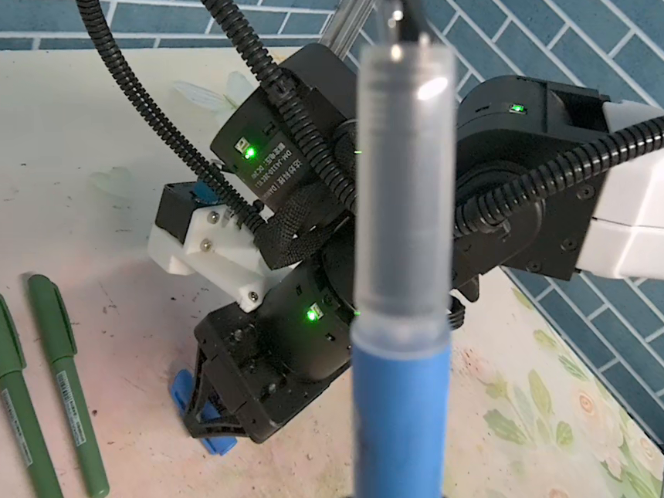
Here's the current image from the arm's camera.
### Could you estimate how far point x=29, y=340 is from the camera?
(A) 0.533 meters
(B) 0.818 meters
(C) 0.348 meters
C

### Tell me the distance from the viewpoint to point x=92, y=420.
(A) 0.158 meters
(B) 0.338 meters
B

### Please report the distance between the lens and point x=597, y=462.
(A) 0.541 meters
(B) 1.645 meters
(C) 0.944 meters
A

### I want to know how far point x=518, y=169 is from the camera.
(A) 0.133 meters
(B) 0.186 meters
B

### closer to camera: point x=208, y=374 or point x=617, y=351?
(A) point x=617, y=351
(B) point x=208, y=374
B

